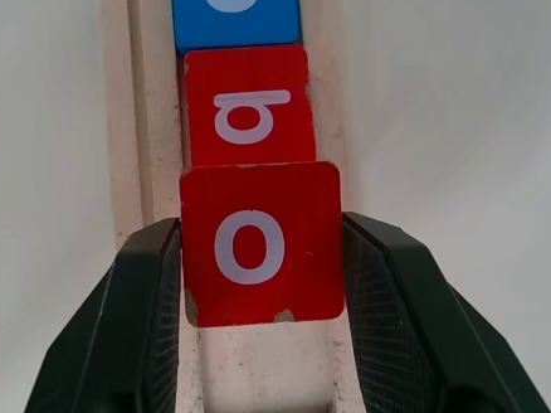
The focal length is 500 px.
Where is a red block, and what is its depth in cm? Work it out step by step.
Position in the image: (261, 226)
Endpoints: (258, 166), (265, 322)
Apparent size = √((265 − 258)² + (322 − 166)²) = 156 px
Physical size ≈ 3.0 cm
Distance = focal length × physical size ÷ apparent size = 500 × 3.0 ÷ 156 = 9.6 cm
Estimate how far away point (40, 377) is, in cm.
6.1
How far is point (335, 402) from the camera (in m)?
0.119
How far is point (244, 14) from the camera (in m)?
0.119
